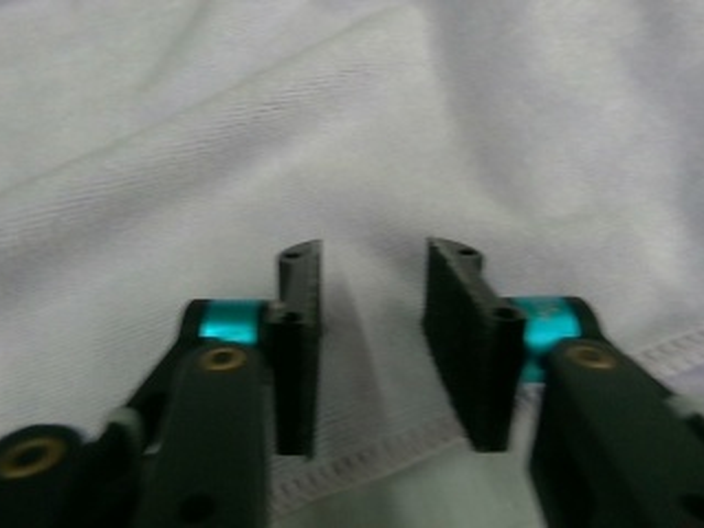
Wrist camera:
Q1. Distance of pixel (58, 368) relative to the stitched hem near (696, 348)? (Unit: inches)
A1. approximately 6 inches

Q2. I need the actual distance from pixel (9, 34) to pixel (507, 370), not the on-screen one. (Unit: inches)
A2. approximately 8 inches

Q3. Straight-line distance, pixel (438, 67) to pixel (291, 478)? (Unit: inches)
A3. approximately 5 inches

Q4. distance camera pixel (438, 67)
(Unit: inches)
A4. approximately 6 inches

Q5. How far off is pixel (559, 350) from pixel (188, 238)? (Unit: inches)
A5. approximately 4 inches

Q6. How far does the camera sit from pixel (9, 34)? (Unit: inches)
A6. approximately 6 inches

Q7. Distance of the stitched hem near (696, 348) from camera < 8 inches? True or false?
A7. true

Q8. Give me the depth of pixel (559, 350). (Unit: inches)
A8. approximately 3 inches

